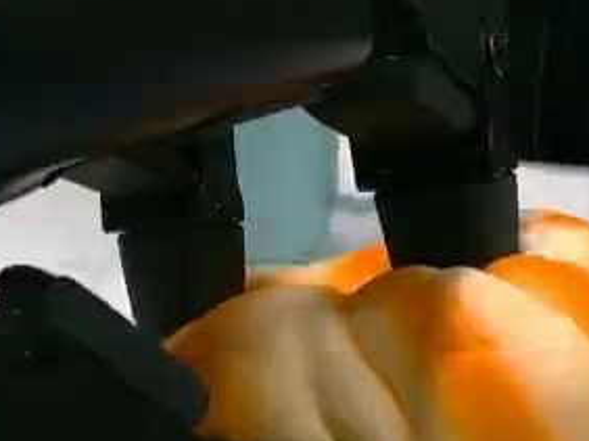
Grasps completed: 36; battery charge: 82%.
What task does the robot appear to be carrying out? The robot appears to be positioning its gripper to pick up or handle the orange and cream item.
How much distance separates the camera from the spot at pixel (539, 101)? The spot at pixel (539, 101) sits about 28.3 inches away.
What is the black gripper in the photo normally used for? It is normally used for grasping and holding objects.
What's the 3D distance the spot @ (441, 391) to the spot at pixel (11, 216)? Roughly 12.5 inches.
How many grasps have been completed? A total of 36 grasps have been completed.
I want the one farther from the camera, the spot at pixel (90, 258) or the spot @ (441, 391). The spot at pixel (90, 258) is further.
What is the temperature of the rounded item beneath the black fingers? The photo cannot show its temperature.
